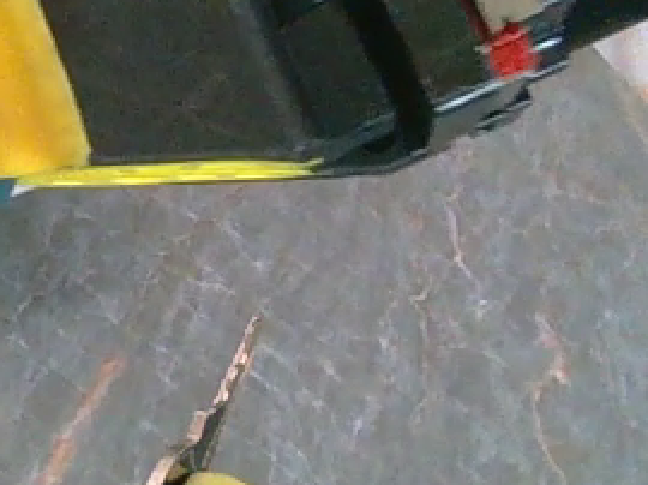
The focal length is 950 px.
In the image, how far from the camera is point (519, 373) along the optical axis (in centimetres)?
42.6

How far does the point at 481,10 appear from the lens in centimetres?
12.1

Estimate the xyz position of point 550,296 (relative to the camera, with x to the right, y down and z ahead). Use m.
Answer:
(0.105, 0.025, 0.478)

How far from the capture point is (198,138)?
5.39 inches

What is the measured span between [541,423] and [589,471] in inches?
1.07

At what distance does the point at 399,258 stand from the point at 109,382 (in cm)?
16.8

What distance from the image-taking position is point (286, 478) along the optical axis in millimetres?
310

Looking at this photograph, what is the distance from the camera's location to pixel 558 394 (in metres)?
0.436

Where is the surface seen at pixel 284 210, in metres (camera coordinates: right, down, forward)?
(-0.017, -0.013, 0.385)

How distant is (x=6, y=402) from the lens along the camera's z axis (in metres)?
0.257

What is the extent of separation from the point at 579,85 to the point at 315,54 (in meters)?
0.554

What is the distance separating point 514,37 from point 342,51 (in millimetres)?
23

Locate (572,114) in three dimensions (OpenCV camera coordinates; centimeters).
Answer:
(15.2, -8.1, 62.4)

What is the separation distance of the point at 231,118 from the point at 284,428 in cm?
20.3

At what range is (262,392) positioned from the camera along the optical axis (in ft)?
1.062

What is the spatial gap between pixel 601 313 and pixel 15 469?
0.332 meters

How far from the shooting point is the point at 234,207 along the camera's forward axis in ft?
1.199

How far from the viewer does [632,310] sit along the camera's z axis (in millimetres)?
521
